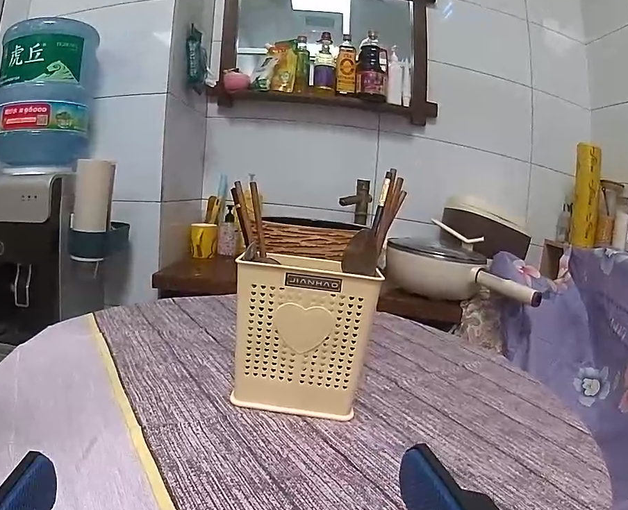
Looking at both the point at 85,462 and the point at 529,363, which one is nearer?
the point at 85,462

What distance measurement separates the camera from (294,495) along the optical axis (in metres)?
0.292

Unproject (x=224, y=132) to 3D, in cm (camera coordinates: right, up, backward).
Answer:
(-29.7, 43.5, -143.1)

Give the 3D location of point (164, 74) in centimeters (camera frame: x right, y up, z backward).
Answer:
(-36.7, 49.5, -101.5)

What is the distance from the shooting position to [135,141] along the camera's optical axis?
1039 mm

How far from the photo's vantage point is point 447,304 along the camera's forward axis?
3.456 ft

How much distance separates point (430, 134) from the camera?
143.6cm

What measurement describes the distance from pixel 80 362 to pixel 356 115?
1233mm

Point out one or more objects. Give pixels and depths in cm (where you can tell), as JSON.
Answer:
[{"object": "cream perforated utensil holder", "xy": [303, 339], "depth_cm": 40.9}, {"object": "paler strip", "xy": [59, 488]}, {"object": "water dispenser", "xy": [16, 251]}]

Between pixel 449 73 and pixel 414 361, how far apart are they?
1191 mm

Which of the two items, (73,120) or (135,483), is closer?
(135,483)

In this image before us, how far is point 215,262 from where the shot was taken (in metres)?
1.250

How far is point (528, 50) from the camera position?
1.385 m

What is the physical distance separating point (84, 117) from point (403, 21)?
113.7 cm

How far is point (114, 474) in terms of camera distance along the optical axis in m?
0.272

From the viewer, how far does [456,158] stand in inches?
56.96

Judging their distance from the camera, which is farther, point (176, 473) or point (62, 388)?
point (62, 388)

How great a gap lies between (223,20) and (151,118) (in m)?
0.598
